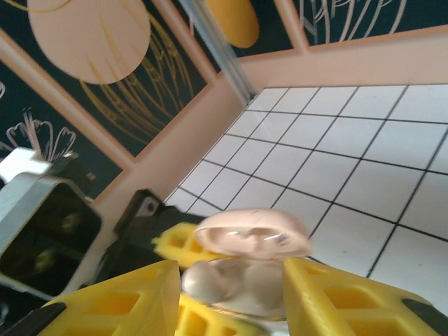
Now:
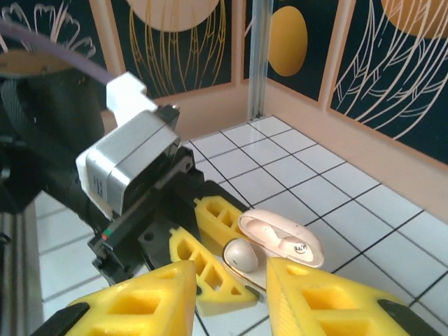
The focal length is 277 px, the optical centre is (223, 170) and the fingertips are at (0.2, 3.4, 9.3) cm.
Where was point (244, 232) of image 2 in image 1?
[214, 250]
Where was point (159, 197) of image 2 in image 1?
[116, 254]
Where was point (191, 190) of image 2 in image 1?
[147, 231]
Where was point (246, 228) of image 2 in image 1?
[213, 245]
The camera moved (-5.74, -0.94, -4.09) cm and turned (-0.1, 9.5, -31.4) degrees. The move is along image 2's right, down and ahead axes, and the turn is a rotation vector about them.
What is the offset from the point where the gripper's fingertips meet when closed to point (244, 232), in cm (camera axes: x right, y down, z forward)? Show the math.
Match in image 1: (214, 250)
Lens distortion: small
Corrected for the turn = (214, 250) rotated by (0.1, -9.5, 31.4) degrees = (128, 223)
Shift in x = 128 - 244 = -116 px
Pixels from centre = 128 - 223 = -95 px
Depth = (focal length · move right - pixels from centre · move ahead) / shift = (277 · (-5.74) - (-95) · (-4.09)) / (-116) = (-1589.98 - 388.55) / (-116) = -1978.53 / (-116) = 17.1 cm
Right of the camera = (x - centre x) · depth / focal length = (244 - 223) · 17.1 / 277 = 1.3 cm
Down from the camera = (y - centre y) · depth / focal length = (232 - 170) · 17.1 / 277 = 3.8 cm
From the fingertips = (right, down, depth) - fingertips = (1.3, 3.8, 17.1) - (0.2, 3.4, 9.3) = (1.1, 0.4, 7.8) cm
Between the fingers? no
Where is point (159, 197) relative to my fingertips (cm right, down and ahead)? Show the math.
Match in image 1: (116, 254)
Lens distortion: small
Corrected for the turn = (116, 254) rotated by (0.1, -9.5, 31.4) degrees = (29, 174)
Shift in x = 29 - 159 = -130 px
Pixels from centre = 29 - 223 = -194 px
Depth = (focal length · move right - pixels from centre · move ahead) / shift = (277 · (-5.74) - (-194) · (-4.09)) / (-130) = (-1589.98 - 793.46) / (-130) = -2383.44 / (-130) = 18.3 cm
Right of the camera = (x - centre x) · depth / focal length = (159 - 223) · 18.3 / 277 = -4.2 cm
Down from the camera = (y - centre y) · depth / focal length = (197 - 170) · 18.3 / 277 = 1.8 cm
From the fingertips = (right, down, depth) - fingertips = (-4.2, 1.8, 18.3) - (0.2, 3.4, 9.3) = (-4.4, -1.6, 9.0) cm
Between the fingers? no
